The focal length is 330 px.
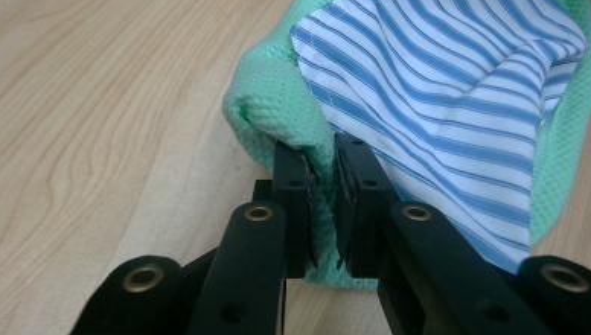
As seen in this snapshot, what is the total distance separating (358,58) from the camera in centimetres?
13.1

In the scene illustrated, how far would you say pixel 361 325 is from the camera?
0.368 ft

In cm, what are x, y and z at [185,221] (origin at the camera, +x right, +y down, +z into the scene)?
(-4.2, 2.0, 12.5)

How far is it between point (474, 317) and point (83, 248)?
12.7cm

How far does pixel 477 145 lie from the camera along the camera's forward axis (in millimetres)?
122

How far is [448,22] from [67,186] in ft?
0.585

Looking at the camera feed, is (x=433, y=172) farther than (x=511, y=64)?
No

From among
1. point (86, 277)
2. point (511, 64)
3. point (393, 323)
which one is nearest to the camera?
point (393, 323)

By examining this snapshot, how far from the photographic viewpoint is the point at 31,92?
0.479 ft

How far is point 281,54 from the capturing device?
12.5 cm

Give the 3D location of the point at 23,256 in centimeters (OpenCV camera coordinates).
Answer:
(-9.9, 3.3, 11.9)

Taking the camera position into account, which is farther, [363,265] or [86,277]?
[86,277]

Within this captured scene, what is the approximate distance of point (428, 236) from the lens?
0.065 meters

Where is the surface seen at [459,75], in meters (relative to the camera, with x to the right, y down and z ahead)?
(0.071, -0.040, 0.143)

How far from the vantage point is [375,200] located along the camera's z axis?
78 millimetres

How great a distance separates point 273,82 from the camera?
3.81 inches

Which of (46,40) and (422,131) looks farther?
(46,40)

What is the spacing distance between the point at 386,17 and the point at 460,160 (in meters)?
0.070

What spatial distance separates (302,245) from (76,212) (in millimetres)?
96

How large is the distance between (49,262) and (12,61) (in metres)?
0.101

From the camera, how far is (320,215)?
0.320 ft

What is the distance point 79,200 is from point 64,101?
1.93 inches

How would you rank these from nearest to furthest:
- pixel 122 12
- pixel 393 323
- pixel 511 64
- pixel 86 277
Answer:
pixel 393 323, pixel 86 277, pixel 511 64, pixel 122 12
